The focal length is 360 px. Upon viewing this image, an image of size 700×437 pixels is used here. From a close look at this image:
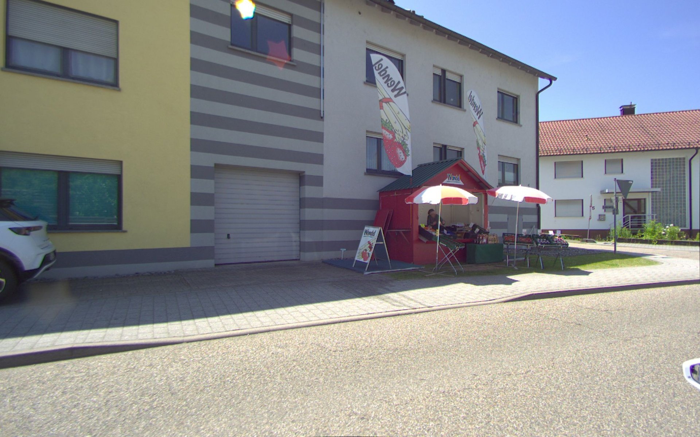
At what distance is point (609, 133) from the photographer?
26.5 metres

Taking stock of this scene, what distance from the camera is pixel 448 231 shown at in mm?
10571

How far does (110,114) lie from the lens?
7551mm

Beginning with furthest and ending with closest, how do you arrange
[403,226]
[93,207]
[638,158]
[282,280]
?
[638,158] → [403,226] → [93,207] → [282,280]

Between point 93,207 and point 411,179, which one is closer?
point 93,207

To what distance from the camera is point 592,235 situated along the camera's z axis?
2603 cm

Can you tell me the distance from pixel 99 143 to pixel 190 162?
1762 mm

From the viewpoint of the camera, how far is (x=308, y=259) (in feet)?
32.8

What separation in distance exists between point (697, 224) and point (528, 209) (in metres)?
17.0

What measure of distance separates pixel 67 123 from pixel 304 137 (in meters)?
5.30

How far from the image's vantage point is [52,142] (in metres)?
7.02

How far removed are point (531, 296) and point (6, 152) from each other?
1024cm

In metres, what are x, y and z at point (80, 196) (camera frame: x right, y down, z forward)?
(-5.67, -0.49, 7.48)

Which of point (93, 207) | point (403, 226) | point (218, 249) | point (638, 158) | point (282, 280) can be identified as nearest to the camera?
point (282, 280)

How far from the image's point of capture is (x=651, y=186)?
943 inches

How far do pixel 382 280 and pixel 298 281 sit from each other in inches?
67.4

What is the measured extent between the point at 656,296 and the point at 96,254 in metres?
11.2

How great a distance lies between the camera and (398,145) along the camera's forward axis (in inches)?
390

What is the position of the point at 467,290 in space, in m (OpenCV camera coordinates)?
(2.19, 1.27, 6.88)

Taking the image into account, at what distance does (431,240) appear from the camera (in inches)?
391

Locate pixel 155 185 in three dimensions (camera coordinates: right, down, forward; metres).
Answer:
(-4.39, -0.76, 8.00)

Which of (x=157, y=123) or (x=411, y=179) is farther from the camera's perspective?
(x=411, y=179)

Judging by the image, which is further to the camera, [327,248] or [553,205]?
[553,205]
